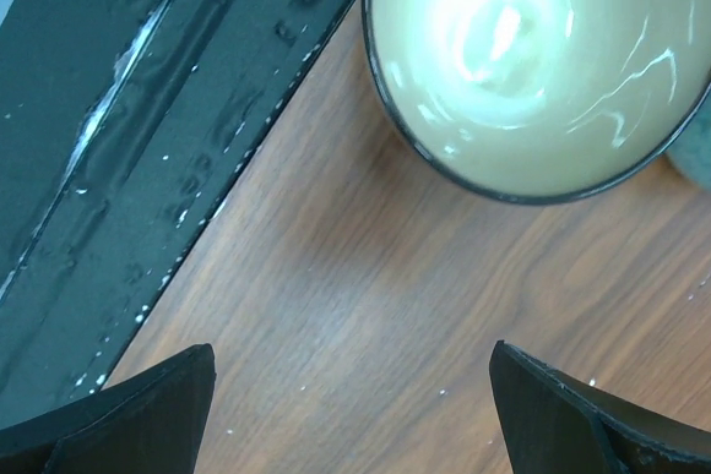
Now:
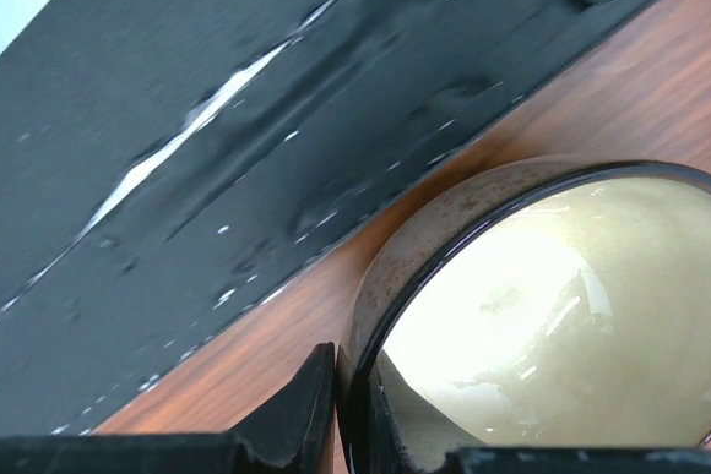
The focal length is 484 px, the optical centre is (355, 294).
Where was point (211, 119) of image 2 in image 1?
[134, 69]
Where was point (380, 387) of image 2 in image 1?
on the gripper
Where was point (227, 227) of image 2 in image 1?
[167, 154]
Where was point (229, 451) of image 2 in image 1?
on the gripper
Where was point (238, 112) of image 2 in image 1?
[151, 59]
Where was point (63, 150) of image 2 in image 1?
[36, 120]
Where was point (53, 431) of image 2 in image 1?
[76, 382]
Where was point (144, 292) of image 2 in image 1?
[119, 227]
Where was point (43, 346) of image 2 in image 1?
[53, 296]
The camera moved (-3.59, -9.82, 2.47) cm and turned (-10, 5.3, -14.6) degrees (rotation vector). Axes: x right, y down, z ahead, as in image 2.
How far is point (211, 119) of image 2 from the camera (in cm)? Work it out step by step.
In image 1: (134, 69)
Lens distortion: small
Without the rotation = (134, 69) rotated by (10, -5.3, 14.6) degrees = (135, -123)
Disparity in y = -123 - 119 = -242 px
Pixels from centre = -123 - 294 = -417 px
Depth = (focal length · move down - pixels from centre · move ahead) / disparity = (484 · (-9.82) - (-417) · 2.47) / (-242) = (-4752.88 - (-1029.99)) / (-242) = -3722.89 / (-242) = 15.4 cm
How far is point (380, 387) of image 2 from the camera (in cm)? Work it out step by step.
In image 1: it moves with the camera, so can't triangulate
Depth ≈ 10.3 cm
